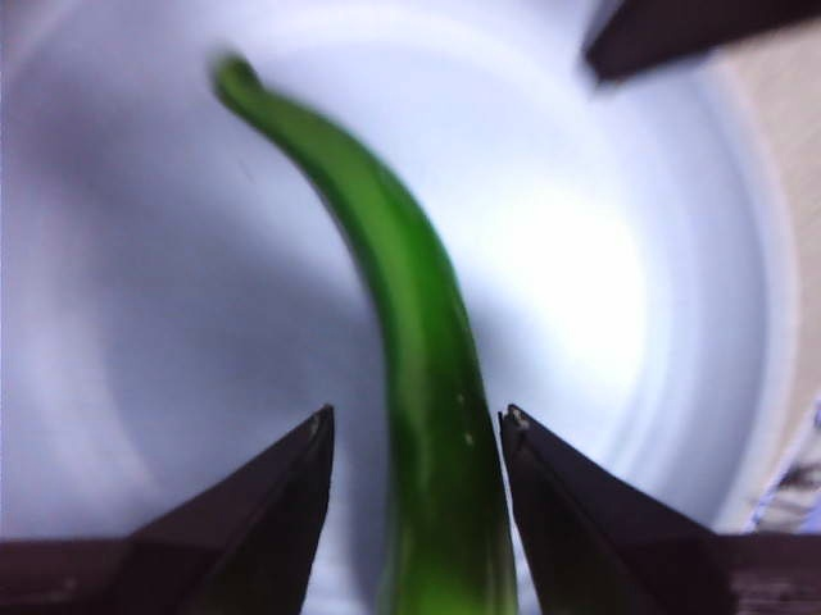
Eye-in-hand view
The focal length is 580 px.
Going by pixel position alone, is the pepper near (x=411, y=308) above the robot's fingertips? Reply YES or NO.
YES.
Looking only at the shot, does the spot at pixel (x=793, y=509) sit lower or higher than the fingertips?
Lower.
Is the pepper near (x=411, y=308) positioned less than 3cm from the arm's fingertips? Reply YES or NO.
NO.
